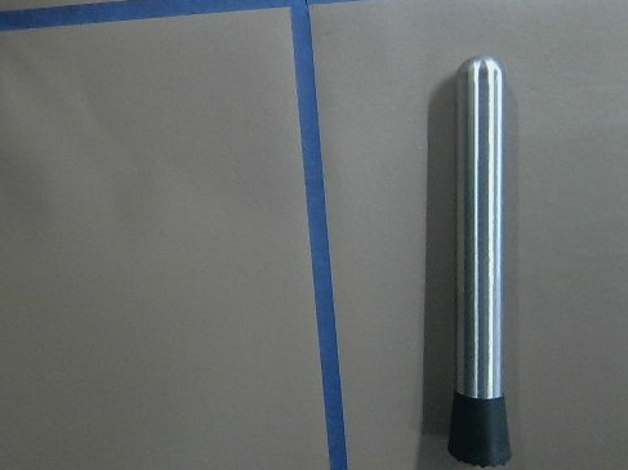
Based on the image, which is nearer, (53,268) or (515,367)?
(53,268)

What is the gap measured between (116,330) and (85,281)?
0.031 metres

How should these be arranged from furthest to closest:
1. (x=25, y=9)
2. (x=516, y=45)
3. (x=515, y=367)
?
(x=515, y=367)
(x=516, y=45)
(x=25, y=9)

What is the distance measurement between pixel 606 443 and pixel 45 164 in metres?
0.345

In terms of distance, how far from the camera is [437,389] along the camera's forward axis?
13.35 inches

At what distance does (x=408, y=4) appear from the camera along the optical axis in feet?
1.013

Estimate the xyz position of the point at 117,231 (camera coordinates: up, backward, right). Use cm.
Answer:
(0.2, -31.2, -10.3)

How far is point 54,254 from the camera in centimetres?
31.1

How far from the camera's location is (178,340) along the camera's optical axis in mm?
323

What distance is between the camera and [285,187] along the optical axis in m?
0.316

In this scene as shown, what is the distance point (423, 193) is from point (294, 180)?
6.9 centimetres

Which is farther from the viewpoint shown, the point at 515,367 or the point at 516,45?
the point at 515,367

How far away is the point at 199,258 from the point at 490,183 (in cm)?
15.6

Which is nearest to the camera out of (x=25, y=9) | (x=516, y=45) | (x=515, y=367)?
(x=25, y=9)

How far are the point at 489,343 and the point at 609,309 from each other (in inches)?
3.07

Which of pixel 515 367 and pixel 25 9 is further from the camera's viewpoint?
pixel 515 367

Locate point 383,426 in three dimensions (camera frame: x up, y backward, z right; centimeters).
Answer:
(-10.6, -33.9, 3.8)

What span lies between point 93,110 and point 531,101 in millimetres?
230

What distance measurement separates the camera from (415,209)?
324 millimetres

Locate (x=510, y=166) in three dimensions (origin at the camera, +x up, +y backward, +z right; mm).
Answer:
(37, -325, 104)

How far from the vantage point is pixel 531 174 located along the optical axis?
327mm

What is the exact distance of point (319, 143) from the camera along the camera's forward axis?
315 mm

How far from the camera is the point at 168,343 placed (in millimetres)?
322
